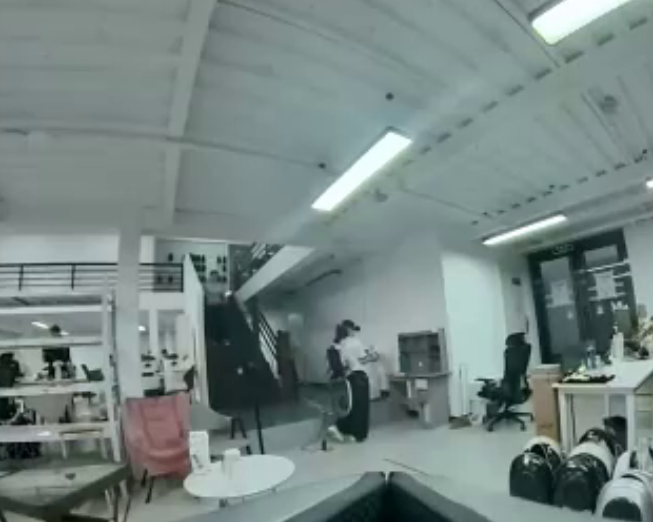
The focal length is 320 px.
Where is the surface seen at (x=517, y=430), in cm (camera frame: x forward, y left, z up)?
(291.5, -216.8, -192.7)

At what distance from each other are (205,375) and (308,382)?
2316mm

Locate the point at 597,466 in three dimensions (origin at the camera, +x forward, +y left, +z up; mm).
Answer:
(1150, -1492, -1118)

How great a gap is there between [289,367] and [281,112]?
4.752 m

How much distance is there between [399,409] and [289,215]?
317.1 centimetres

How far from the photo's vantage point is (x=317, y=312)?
6248mm

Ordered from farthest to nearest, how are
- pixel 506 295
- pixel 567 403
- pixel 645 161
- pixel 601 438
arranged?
pixel 506 295, pixel 645 161, pixel 567 403, pixel 601 438

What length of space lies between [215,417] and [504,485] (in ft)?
8.279

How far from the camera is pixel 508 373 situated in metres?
3.157

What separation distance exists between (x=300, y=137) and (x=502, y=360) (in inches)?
160.08

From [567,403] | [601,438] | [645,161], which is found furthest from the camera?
[645,161]

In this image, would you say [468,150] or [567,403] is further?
[468,150]

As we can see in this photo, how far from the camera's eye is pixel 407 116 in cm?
237.8

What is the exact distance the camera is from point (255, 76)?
1979mm

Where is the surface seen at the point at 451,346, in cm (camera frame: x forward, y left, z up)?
(377.7, -160.1, -108.1)

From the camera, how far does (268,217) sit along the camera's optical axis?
412.5cm

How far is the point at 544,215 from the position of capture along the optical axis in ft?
11.621

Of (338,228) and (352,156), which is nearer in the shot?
(352,156)

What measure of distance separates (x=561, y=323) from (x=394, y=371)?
9.412 ft

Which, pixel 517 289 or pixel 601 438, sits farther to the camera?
pixel 517 289

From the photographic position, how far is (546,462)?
1.401 metres

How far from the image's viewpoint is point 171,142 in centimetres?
219.6

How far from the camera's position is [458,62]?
5.997ft
